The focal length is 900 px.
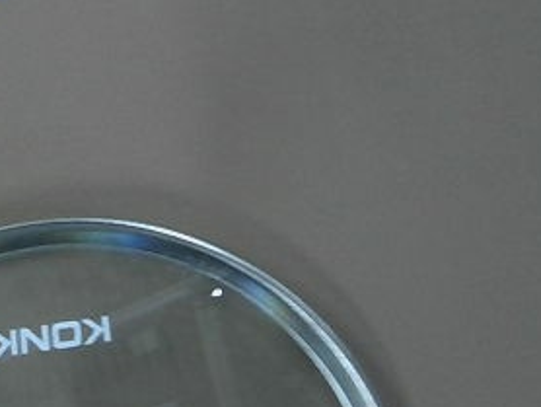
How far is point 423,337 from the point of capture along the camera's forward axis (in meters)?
0.255

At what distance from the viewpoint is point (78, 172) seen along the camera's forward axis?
240 mm

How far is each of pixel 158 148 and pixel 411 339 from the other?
0.085m

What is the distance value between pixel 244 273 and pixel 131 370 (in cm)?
4.0

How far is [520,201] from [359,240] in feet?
0.149

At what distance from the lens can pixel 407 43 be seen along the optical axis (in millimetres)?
254

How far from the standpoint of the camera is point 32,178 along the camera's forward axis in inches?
9.36

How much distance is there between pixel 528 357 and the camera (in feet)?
0.852

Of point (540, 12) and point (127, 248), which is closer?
point (127, 248)

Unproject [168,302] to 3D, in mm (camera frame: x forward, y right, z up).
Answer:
(243, -27, -27)

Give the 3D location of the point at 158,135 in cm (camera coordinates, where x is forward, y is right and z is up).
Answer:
(24.3, -3.0, 1.8)

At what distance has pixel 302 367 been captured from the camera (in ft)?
0.816

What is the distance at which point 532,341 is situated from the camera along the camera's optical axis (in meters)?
0.260

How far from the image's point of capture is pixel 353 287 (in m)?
0.252

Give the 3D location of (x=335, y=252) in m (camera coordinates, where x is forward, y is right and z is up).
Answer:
(0.251, 0.017, -0.013)

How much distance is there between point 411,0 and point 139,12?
75mm

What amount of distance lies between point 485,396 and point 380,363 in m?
0.030

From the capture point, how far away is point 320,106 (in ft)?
0.820

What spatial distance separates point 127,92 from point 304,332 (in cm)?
8.0

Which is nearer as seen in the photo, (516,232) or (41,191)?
(41,191)
